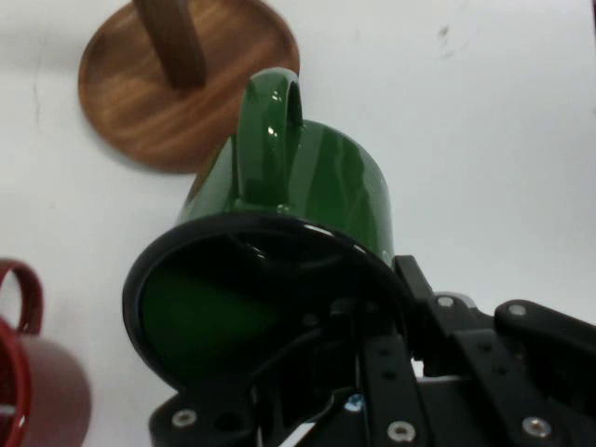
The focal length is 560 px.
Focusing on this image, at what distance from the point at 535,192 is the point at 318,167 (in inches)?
9.32

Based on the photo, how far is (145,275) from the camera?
156 mm

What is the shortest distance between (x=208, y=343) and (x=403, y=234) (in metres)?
0.19

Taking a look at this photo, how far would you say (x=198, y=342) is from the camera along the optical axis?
0.19 metres

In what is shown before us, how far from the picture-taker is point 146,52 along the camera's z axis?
0.39m

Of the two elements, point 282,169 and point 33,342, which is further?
point 33,342

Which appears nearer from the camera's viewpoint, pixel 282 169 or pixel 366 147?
pixel 282 169

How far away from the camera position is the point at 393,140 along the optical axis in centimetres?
37.5

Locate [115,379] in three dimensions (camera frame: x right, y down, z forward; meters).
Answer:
(-0.105, 0.090, 0.326)

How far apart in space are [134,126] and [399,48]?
7.48 inches

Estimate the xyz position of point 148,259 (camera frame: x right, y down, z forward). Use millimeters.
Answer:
(-41, 10, 153)

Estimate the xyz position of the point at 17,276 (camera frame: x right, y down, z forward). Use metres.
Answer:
(-0.145, 0.028, 0.293)

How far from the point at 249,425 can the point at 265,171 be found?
0.213 feet

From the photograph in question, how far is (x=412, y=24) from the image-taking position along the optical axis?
1.329 ft

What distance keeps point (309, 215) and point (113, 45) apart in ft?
0.96

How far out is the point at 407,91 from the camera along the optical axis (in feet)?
1.27

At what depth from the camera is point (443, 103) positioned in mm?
383

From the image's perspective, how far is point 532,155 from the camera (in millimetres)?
370

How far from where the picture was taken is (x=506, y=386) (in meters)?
0.10

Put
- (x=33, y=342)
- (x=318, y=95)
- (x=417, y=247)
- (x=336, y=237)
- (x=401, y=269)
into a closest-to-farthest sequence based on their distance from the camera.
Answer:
(x=336, y=237), (x=401, y=269), (x=33, y=342), (x=417, y=247), (x=318, y=95)

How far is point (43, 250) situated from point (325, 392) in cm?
26.6

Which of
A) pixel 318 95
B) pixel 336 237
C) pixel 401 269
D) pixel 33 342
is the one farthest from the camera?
pixel 318 95

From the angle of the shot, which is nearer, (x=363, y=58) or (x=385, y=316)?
(x=385, y=316)
